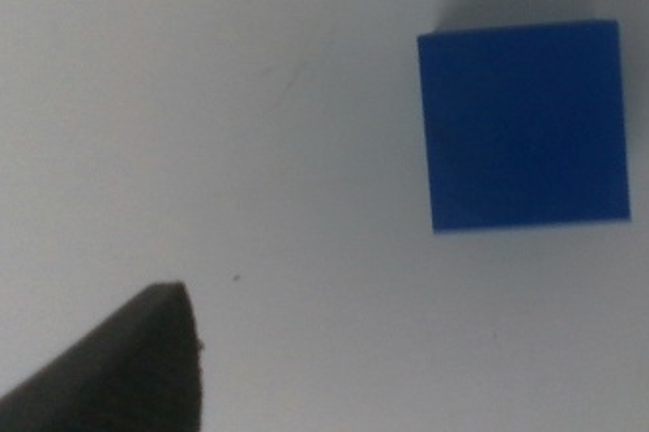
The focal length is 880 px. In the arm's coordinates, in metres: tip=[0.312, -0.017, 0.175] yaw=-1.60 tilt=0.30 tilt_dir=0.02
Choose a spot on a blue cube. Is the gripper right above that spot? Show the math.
Blue cube: at (525, 128)
Where the gripper would land: (468, 234)
Offset right in the image ≈ 0.013 m
Offset up in the image ≈ 0.023 m
Image right, in the arm's axes = (cos(yaw), sin(yaw)) = (cos(-1.60), sin(-1.60)) = (-0.029, -1.000)
Image up, in the arm's axes = (-sin(yaw), cos(yaw)) = (1.000, -0.029)
Move = offset right * image right + offset up * image up = 0.013 * (-0.029, -1.000) + 0.023 * (1.000, -0.029) = (0.023, -0.014) m
New position = tip + move = (0.312, -0.017) + (0.023, -0.014) = (0.335, -0.031) m
Length of the move = sqrt(0.023^2 + (-0.014)^2) = 0.027 m
Lined up (within 0.02 m)? 0.027 >= 0.02, so no
